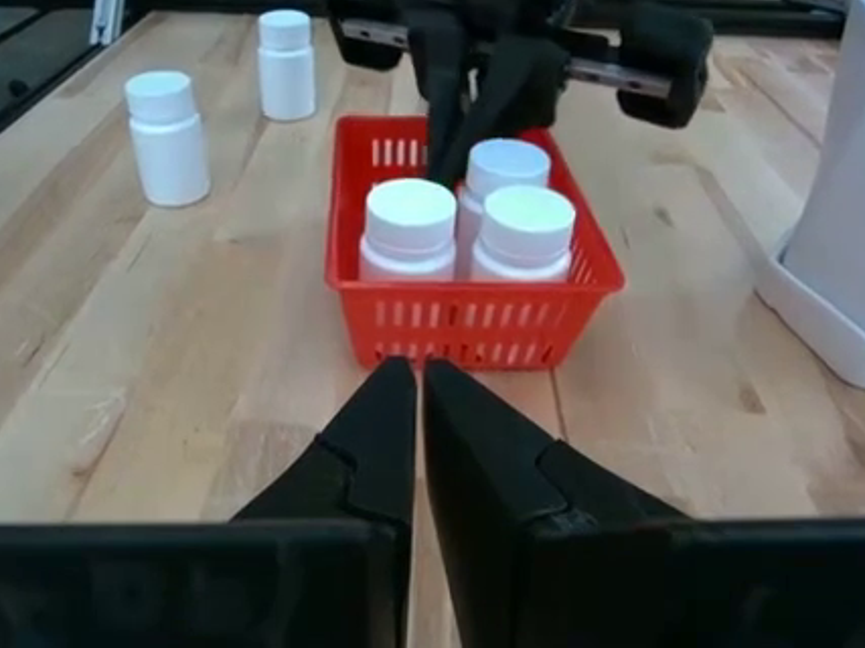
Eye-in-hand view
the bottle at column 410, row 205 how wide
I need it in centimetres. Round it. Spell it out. three centimetres
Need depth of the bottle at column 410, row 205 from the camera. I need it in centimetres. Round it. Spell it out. twenty-six centimetres
